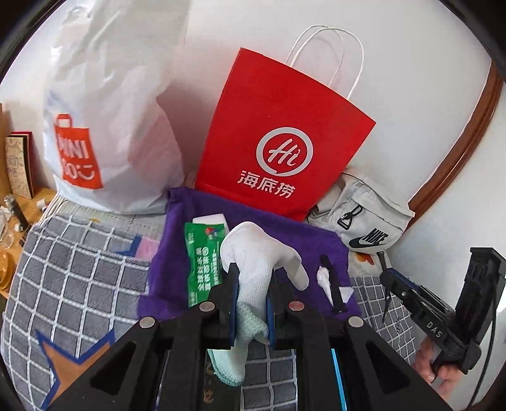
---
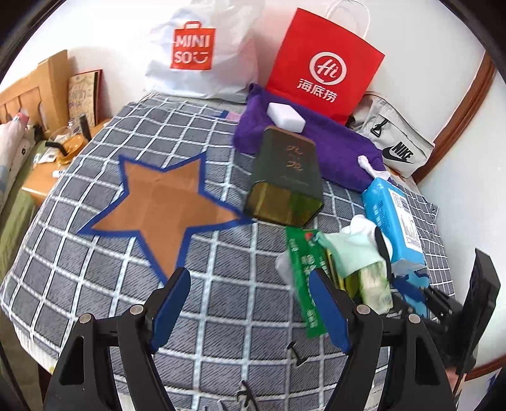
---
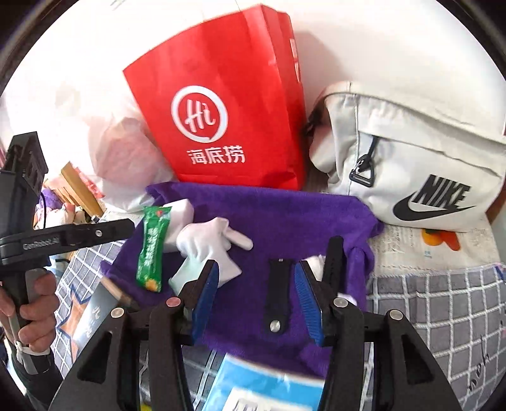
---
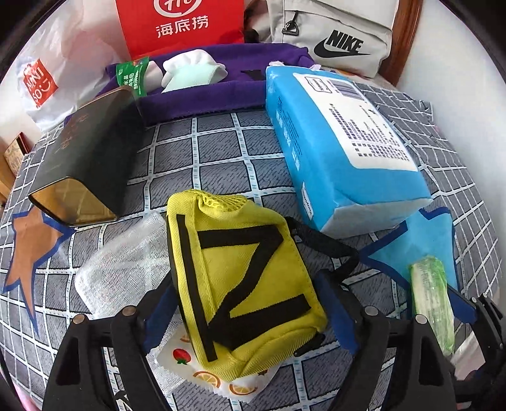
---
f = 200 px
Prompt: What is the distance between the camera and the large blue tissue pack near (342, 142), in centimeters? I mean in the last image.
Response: 9.3 centimeters.

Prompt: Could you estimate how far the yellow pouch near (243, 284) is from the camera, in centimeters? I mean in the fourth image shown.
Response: 9.4 centimeters.

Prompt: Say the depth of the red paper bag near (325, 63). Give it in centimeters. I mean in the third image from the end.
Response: 29.9 centimeters.

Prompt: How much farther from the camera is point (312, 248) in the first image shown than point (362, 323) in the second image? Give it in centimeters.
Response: 32.8 centimeters.

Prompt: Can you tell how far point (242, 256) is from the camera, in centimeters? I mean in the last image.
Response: 10.1 centimeters.

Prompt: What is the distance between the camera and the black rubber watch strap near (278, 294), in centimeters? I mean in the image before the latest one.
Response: 20.6 centimeters.

